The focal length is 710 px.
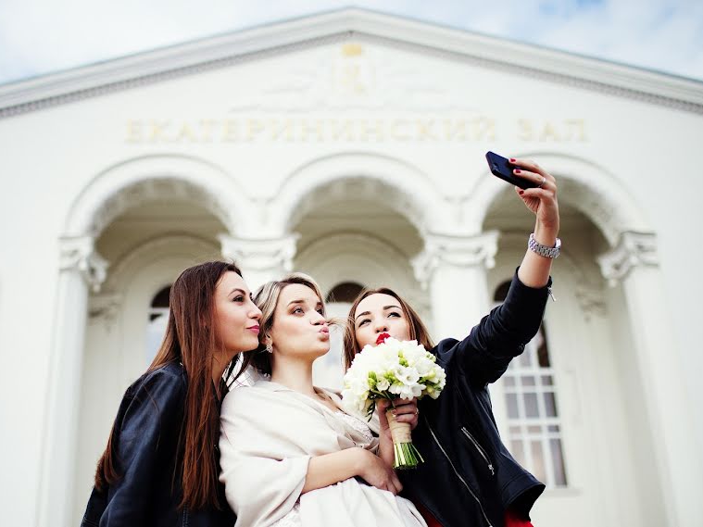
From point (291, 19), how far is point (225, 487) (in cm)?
948

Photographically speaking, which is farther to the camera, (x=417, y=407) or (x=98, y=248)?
(x=98, y=248)

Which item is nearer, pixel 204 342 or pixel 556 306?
pixel 204 342

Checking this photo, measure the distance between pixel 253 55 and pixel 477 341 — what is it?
900 centimetres

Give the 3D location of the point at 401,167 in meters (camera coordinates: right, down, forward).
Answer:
(0.74, -1.44, 10.62)

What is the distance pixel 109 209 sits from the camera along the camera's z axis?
10389 millimetres

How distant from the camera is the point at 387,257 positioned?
12.9m

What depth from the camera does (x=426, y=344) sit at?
3.70m

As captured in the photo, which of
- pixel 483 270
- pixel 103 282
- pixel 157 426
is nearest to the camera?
pixel 157 426

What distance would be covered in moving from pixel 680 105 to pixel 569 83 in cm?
177

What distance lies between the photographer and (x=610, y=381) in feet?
39.7

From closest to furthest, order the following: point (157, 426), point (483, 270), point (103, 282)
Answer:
1. point (157, 426)
2. point (483, 270)
3. point (103, 282)

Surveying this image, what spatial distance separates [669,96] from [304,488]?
1050cm

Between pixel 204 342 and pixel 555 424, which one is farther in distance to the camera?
pixel 555 424

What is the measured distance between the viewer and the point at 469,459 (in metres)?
3.10

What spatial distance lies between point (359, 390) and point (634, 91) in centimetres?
1002

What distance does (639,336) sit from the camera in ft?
33.3

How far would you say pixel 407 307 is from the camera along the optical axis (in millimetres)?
3800

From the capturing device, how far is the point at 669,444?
941 cm

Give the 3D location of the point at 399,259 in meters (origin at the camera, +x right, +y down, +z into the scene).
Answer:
(0.87, -0.07, 12.85)

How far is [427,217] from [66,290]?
203 inches

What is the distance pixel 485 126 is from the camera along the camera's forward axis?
1098cm

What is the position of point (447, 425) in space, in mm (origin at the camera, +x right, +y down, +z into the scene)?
(431, 726, 3190)
